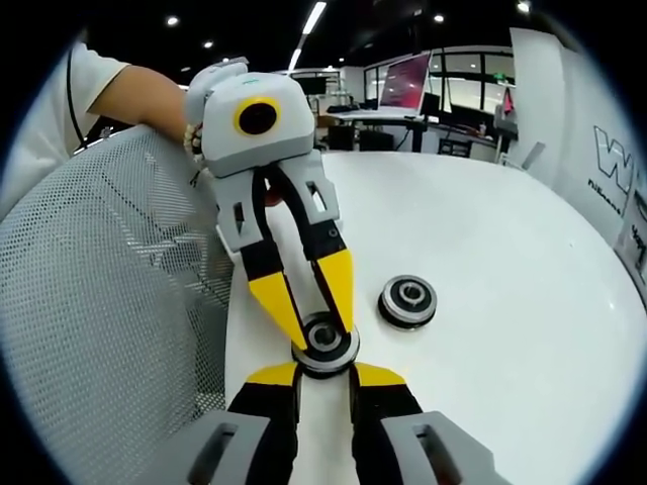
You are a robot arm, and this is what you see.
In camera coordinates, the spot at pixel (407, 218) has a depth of 9 inches.
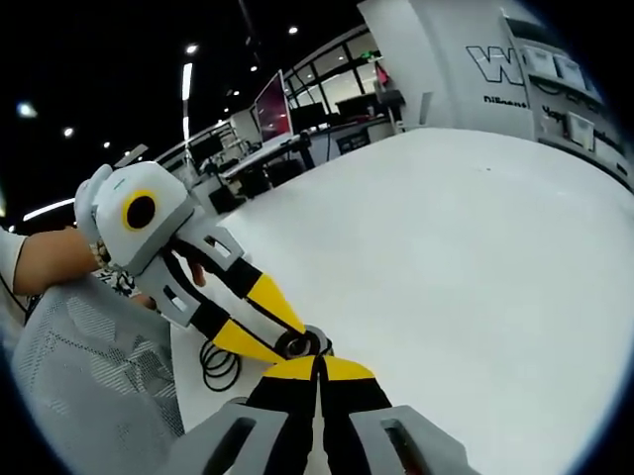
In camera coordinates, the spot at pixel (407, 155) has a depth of 17 inches.
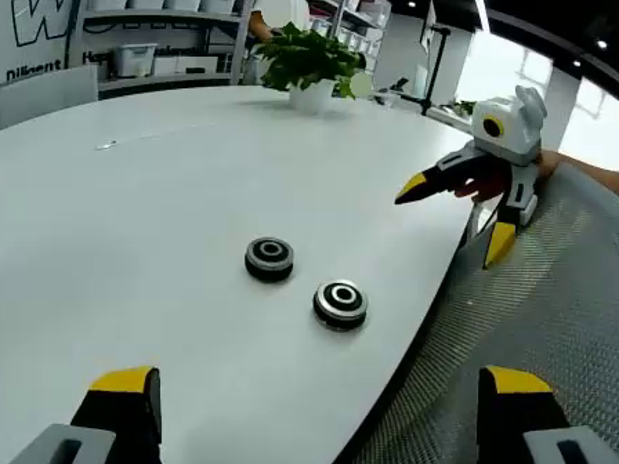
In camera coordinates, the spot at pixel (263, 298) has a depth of 9 inches.
